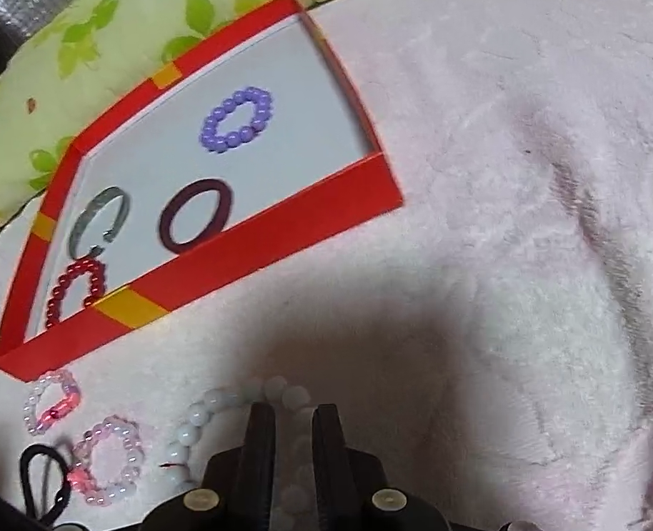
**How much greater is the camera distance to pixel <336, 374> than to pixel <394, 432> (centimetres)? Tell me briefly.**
The difference in camera distance, pixel <336, 374> minus pixel <394, 432>, is 2.0 cm.

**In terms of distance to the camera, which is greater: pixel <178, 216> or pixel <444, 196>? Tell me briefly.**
Of pixel <178, 216> and pixel <444, 196>, the one with the larger depth is pixel <178, 216>.

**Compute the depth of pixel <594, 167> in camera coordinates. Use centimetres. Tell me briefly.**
The camera sees pixel <594, 167> at a depth of 15.4 cm.

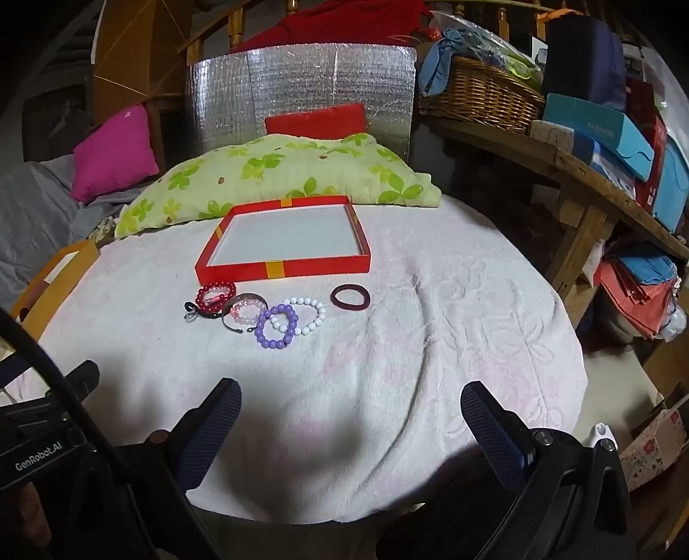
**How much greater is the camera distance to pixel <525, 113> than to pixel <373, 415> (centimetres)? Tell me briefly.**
The difference in camera distance, pixel <525, 113> minus pixel <373, 415>, is 25.3 cm.

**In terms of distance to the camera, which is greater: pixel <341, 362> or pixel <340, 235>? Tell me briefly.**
Of pixel <341, 362> and pixel <340, 235>, the one with the larger depth is pixel <340, 235>.

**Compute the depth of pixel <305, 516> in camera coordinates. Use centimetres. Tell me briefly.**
The camera sees pixel <305, 516> at a depth of 19.1 cm.

